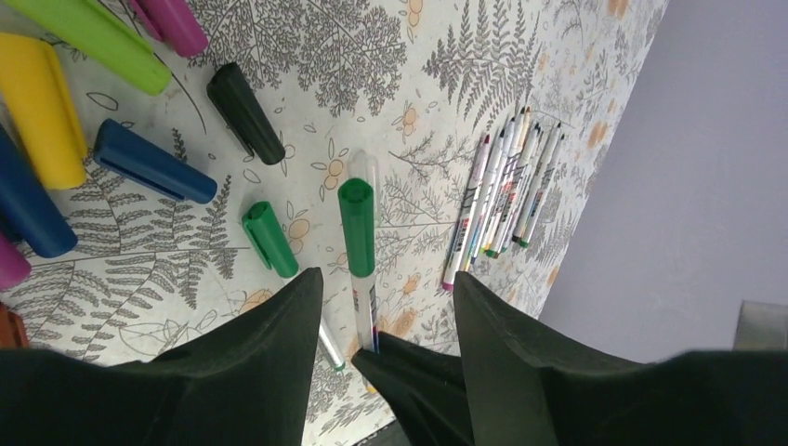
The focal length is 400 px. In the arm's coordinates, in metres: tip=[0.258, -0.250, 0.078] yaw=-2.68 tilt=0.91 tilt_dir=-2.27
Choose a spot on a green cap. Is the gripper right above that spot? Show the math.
Green cap: pixel (357, 195)
Spot straight below the gripper: (366, 264)
Gap right in the image ~ -0.005 m
Gap up in the image ~ 0.034 m
Image right, in the arm's axes = (cos(yaw), sin(yaw)) = (cos(-2.68), sin(-2.68)) = (-0.895, -0.445)
Image up, in the arm's axes = (-sin(yaw), cos(yaw)) = (0.445, -0.895)
Move = gap right * image right + gap up * image up = -0.005 * (-0.895, -0.445) + 0.034 * (0.445, -0.895) = (0.020, -0.028) m
Target = tip + move = (0.258, -0.250) + (0.020, -0.028) = (0.278, -0.278) m
Distance to move = sqrt(0.020**2 + (-0.028)**2) = 0.034 m
Lined up (within 0.02 m)? 0.034 >= 0.02, so no
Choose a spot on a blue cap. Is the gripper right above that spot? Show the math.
Blue cap: pixel (126, 153)
Spot straight below the gripper: (366, 264)
Gap right in the image ~ -0.053 m
Gap up in the image ~ 0.049 m
Image right, in the arm's axes = (cos(yaw), sin(yaw)) = (cos(-2.68), sin(-2.68)) = (-0.895, -0.445)
Image up, in the arm's axes = (-sin(yaw), cos(yaw)) = (0.445, -0.895)
Move = gap right * image right + gap up * image up = -0.053 * (-0.895, -0.445) + 0.049 * (0.445, -0.895) = (0.069, -0.020) m
Target = tip + move = (0.258, -0.250) + (0.069, -0.020) = (0.327, -0.270) m
Distance to move = sqrt(0.069**2 + (-0.020)**2) = 0.072 m
Lined up (within 0.02 m)? 0.072 >= 0.02, so no
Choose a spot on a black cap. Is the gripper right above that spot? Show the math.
Black cap: pixel (230, 93)
Spot straight below the gripper: (366, 264)
Gap right in the image ~ -0.015 m
Gap up in the image ~ 0.061 m
Image right, in the arm's axes = (cos(yaw), sin(yaw)) = (cos(-2.68), sin(-2.68)) = (-0.895, -0.445)
Image up, in the arm's axes = (-sin(yaw), cos(yaw)) = (0.445, -0.895)
Move = gap right * image right + gap up * image up = -0.015 * (-0.895, -0.445) + 0.061 * (0.445, -0.895) = (0.041, -0.048) m
Target = tip + move = (0.258, -0.250) + (0.041, -0.048) = (0.299, -0.298) m
Distance to move = sqrt(0.041**2 + (-0.048)**2) = 0.063 m
Lined up (within 0.02 m)? 0.063 >= 0.02, so no
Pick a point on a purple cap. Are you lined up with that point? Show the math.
Purple cap: pixel (168, 19)
Spot straight below the gripper: (366, 264)
Gap right in the image ~ -0.030 m
Gap up in the image ~ 0.085 m
Image right, in the arm's axes = (cos(yaw), sin(yaw)) = (cos(-2.68), sin(-2.68)) = (-0.895, -0.445)
Image up, in the arm's axes = (-sin(yaw), cos(yaw)) = (0.445, -0.895)
Move = gap right * image right + gap up * image up = -0.030 * (-0.895, -0.445) + 0.085 * (0.445, -0.895) = (0.065, -0.063) m
Target = tip + move = (0.258, -0.250) + (0.065, -0.063) = (0.323, -0.313) m
Distance to move = sqrt(0.065**2 + (-0.063)**2) = 0.091 m
Lined up (within 0.02 m)? 0.091 >= 0.02, so no
